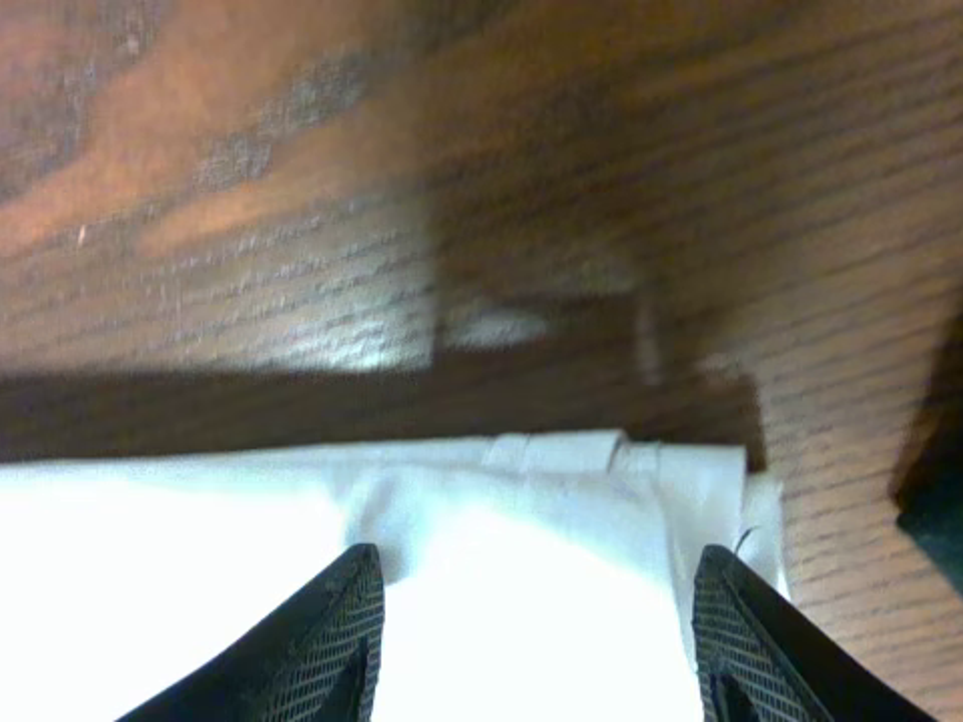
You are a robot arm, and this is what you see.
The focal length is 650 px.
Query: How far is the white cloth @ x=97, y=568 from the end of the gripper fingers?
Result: approx 3.5 inches
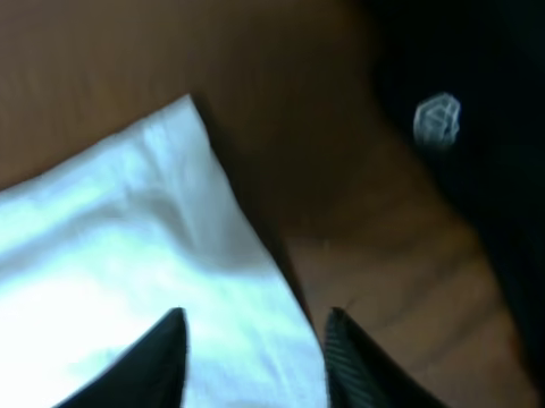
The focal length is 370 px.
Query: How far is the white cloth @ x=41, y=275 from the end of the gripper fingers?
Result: approx 4.6 inches
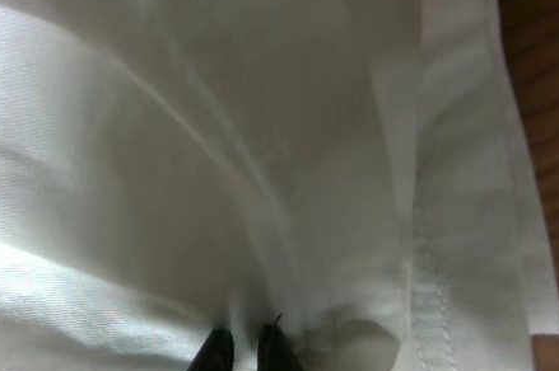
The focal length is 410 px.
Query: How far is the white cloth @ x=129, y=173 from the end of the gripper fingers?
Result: approx 1.9 inches
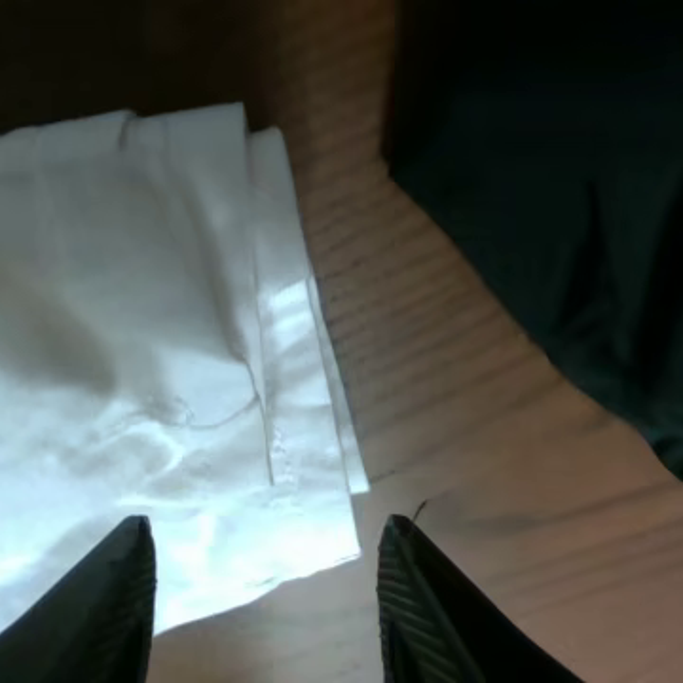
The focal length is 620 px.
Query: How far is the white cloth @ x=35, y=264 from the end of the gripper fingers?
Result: approx 2.5 inches
